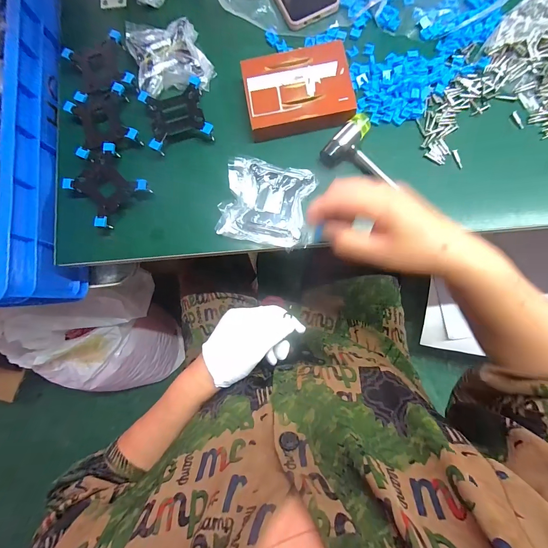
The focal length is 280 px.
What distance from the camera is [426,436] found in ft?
0.718

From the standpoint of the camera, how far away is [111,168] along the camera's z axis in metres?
0.393

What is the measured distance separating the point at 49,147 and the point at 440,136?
0.561 meters

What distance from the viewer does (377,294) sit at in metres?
0.508

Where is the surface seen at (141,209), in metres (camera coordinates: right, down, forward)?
(-0.188, -0.092, 0.399)

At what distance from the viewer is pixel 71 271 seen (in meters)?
0.443

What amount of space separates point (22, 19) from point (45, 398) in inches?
59.23

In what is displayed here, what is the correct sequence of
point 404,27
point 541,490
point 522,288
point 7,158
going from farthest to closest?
point 404,27
point 7,158
point 522,288
point 541,490

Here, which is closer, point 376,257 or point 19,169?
point 376,257

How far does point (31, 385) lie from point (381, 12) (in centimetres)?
164.2

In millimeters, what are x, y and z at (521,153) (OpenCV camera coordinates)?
(331, -161, 376)

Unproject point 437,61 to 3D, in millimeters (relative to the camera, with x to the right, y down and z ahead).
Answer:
(224, -293, 386)

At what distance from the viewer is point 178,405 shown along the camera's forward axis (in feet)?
1.062

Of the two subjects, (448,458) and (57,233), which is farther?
(57,233)

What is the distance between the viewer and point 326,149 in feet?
1.192

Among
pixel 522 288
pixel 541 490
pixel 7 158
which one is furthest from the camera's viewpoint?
pixel 7 158

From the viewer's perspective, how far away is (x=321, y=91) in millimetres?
366

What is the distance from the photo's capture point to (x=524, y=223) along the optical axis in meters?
0.362

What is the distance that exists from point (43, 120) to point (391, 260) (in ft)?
1.716

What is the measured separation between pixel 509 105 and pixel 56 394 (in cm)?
191.2

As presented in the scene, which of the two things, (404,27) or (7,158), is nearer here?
(7,158)

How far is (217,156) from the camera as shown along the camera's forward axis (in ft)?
1.344

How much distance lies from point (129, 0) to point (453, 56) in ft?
1.623
